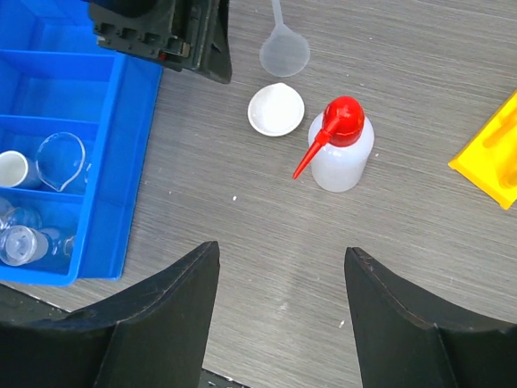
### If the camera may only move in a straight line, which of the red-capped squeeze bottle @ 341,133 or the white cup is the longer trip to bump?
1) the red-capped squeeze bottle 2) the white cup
2

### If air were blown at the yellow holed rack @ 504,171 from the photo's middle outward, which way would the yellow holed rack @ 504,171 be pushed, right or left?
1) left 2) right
2

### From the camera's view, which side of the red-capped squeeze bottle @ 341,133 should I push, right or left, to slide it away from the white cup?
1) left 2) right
1

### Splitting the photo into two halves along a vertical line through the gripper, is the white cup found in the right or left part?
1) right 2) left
2

